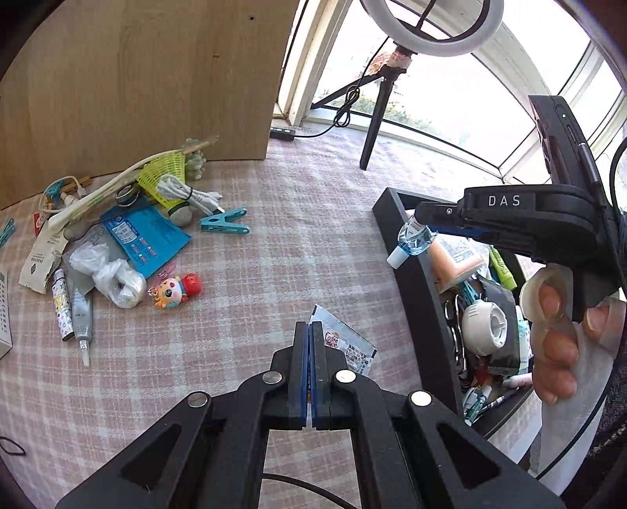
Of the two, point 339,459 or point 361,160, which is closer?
point 339,459

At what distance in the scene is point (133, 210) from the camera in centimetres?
22.2

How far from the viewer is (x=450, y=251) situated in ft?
0.856

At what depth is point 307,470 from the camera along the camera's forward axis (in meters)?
0.161

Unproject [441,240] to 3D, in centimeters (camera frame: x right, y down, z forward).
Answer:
(16.7, -3.1, 27.0)

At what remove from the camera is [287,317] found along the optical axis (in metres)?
0.229

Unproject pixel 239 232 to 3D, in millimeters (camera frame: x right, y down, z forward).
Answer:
(-77, -36, 253)

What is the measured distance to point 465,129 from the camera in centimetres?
53.2

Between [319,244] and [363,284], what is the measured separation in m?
0.070

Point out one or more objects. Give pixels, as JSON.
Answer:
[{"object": "white Coffee-mate sachet", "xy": [345, 345]}]

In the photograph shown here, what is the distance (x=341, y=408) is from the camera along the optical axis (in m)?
0.067

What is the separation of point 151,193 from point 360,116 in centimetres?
44.6

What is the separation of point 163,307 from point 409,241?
0.214 meters

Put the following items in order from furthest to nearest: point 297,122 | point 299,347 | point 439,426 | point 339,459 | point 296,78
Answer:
point 297,122
point 296,78
point 339,459
point 299,347
point 439,426

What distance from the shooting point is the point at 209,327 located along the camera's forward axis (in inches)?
7.95

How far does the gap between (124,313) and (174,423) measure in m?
0.190

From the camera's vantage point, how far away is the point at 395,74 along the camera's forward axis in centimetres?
26.5

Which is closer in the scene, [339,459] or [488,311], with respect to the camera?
[339,459]
